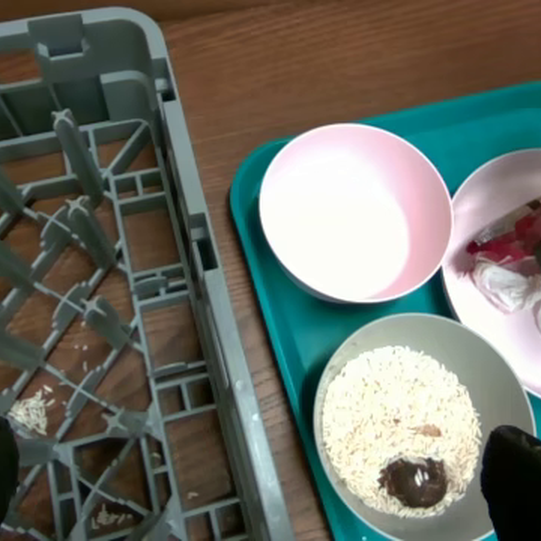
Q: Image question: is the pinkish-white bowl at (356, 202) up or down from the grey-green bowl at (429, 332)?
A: up
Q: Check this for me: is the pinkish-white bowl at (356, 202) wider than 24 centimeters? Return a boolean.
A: false
